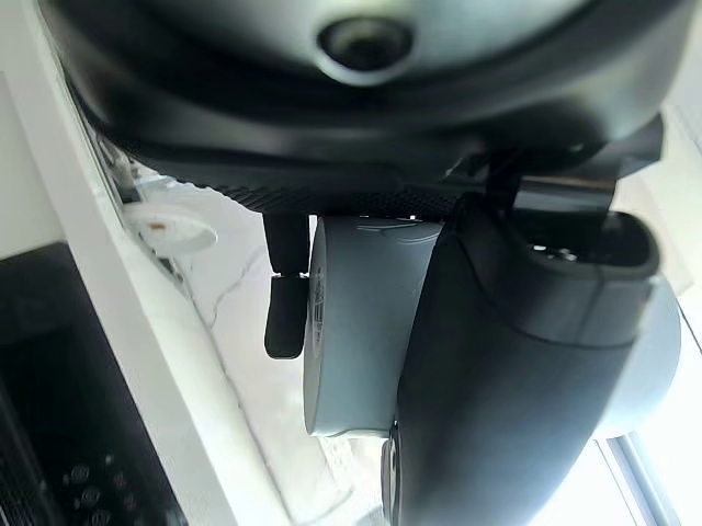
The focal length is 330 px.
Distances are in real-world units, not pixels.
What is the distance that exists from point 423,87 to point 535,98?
1.5cm

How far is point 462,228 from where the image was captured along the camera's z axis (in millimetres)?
61

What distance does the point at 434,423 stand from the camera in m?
0.067

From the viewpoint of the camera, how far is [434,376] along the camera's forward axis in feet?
0.218

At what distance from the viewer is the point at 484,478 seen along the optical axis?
65 mm

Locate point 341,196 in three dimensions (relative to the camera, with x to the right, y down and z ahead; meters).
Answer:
(-0.007, -0.021, 0.089)

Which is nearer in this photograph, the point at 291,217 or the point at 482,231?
the point at 482,231

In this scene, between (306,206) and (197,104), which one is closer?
(197,104)

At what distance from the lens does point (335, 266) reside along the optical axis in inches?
3.53

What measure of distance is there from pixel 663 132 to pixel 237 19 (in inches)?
2.48

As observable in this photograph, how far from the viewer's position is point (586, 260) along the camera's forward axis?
0.056 metres

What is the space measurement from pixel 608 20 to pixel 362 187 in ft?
0.135

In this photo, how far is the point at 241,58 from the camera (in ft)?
0.138

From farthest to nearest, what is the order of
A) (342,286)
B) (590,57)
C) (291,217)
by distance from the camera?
(291,217) → (342,286) → (590,57)

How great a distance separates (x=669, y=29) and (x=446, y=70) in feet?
0.089

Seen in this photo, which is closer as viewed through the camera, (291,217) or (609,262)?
(609,262)

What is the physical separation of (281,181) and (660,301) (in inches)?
4.43

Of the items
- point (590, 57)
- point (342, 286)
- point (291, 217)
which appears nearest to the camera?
point (590, 57)

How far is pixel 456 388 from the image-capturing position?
2.44 inches

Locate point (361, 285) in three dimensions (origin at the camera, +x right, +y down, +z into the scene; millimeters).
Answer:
(-1, 2, 89)

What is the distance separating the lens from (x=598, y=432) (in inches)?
3.86

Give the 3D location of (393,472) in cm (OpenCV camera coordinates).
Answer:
(0.7, 5.0, 8.5)

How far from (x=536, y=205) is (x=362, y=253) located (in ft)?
0.157
